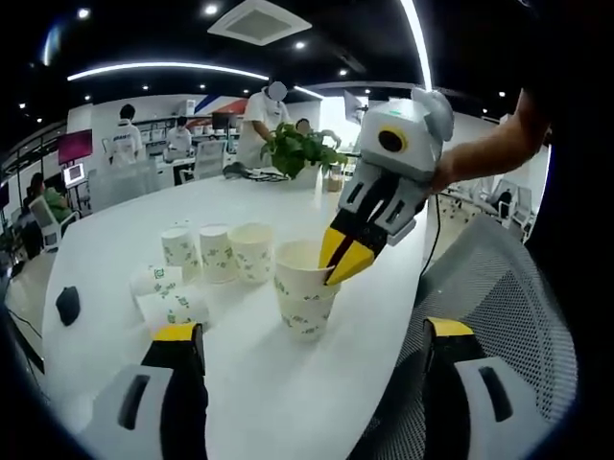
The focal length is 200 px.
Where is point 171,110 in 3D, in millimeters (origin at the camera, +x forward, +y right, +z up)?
(3723, -3711, 3143)

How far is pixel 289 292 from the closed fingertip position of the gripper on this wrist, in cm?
6.5

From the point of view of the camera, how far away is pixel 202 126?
178.62 inches

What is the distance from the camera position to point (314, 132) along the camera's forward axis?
83.9 cm

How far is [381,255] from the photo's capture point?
0.422m

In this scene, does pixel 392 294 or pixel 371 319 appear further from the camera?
pixel 392 294

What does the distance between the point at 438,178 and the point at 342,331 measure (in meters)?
0.221

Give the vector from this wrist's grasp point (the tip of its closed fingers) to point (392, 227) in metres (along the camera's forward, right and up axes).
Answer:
(0.047, 0.075, 0.052)

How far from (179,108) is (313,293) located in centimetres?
617.4

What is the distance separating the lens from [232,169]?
109.3 centimetres

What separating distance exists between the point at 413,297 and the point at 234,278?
305 millimetres

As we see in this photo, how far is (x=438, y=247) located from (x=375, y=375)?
2.519 meters

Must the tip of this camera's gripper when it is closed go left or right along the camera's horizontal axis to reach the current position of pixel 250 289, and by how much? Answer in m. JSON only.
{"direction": "left", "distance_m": 0.094}

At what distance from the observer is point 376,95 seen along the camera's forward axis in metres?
4.752

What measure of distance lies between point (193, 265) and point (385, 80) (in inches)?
223.73

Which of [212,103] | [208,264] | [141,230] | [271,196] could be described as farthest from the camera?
[212,103]

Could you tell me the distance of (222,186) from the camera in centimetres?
94.8

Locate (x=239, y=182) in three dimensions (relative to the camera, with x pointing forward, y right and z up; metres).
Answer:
(1.020, -0.386, 0.251)

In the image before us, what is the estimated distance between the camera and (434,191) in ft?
0.648

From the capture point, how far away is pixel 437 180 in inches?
7.45

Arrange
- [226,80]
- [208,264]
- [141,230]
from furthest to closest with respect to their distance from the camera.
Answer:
[226,80]
[141,230]
[208,264]

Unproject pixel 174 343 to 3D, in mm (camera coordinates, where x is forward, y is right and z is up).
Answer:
(64, -61, -51)

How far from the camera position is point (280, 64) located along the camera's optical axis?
3534 millimetres

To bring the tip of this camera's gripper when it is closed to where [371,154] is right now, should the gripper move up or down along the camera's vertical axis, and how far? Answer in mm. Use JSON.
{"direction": "up", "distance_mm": 124}

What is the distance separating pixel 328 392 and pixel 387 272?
25.5cm

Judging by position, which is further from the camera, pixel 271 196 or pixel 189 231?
pixel 271 196

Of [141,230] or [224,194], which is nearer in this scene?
[141,230]
